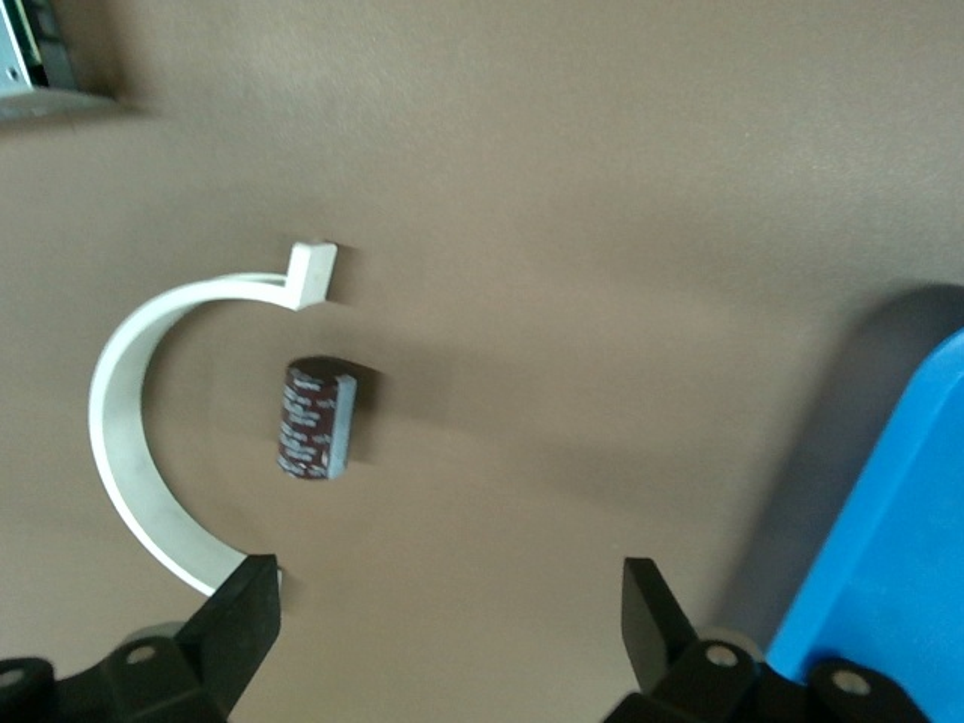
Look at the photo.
> Can I get the width of the cylindrical dark capacitor, in metres?
0.027
> What length does the cylindrical dark capacitor have, in metres?
0.051
> how far the cylindrical dark capacitor located at (320,383) from the white curved bracket located at (189,550)
Report lengths in metres.
0.128
> Work out whether the cylindrical dark capacitor or the white curved bracket is the more distant one.
white curved bracket
